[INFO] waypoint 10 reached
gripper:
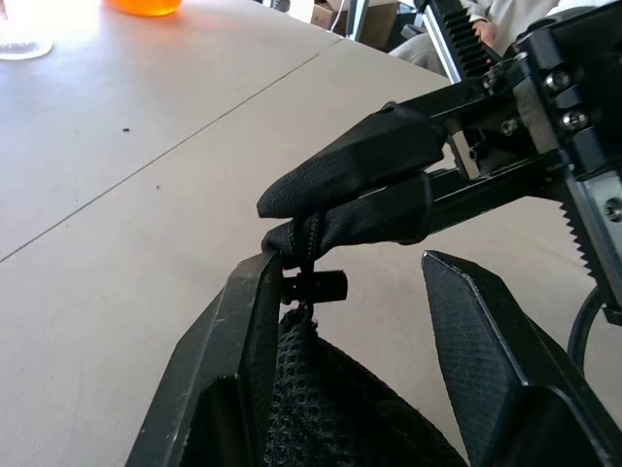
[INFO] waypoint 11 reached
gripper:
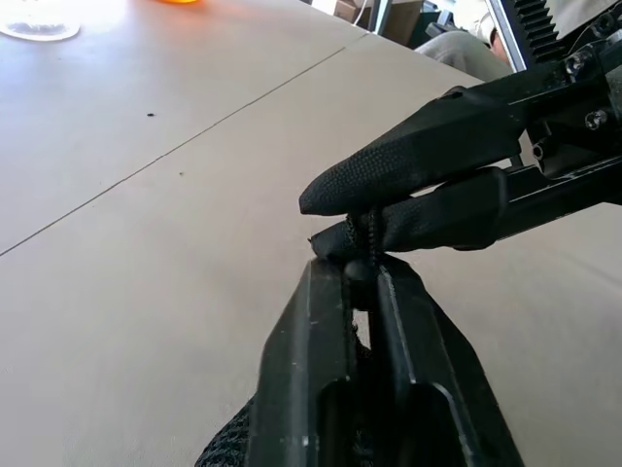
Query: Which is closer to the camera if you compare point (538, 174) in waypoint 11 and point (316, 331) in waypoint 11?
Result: Point (316, 331) in waypoint 11
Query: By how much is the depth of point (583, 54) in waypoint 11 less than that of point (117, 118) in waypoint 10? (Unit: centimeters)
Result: 20.4 centimeters
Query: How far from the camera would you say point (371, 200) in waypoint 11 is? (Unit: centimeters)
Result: About 8.9 centimeters
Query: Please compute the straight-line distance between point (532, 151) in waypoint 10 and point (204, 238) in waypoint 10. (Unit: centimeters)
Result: About 17.7 centimeters
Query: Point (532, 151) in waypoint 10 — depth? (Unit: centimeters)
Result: About 11.9 centimeters
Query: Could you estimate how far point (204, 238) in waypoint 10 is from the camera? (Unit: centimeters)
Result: About 23.1 centimeters
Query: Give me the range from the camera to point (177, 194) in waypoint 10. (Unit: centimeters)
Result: About 25.2 centimeters
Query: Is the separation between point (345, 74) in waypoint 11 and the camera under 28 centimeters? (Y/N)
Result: N
